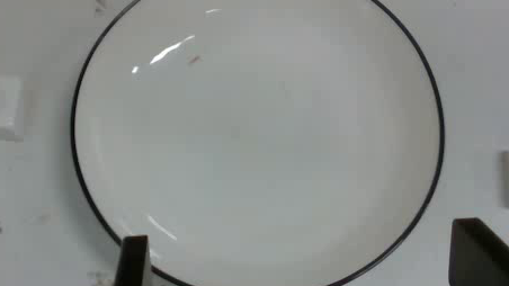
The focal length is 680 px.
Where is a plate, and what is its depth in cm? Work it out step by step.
Pixel: (257, 115)
Edge pixels: (71, 130), (443, 130)
Size in pixels = 443 - 71 = 372 px
Physical size ≈ 18.8 cm
Depth = focal length × physical size / size in pixels = 680 × 18.8 / 372 = 34.4 cm
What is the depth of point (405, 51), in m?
0.360
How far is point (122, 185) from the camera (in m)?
0.348
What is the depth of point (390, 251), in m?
0.328
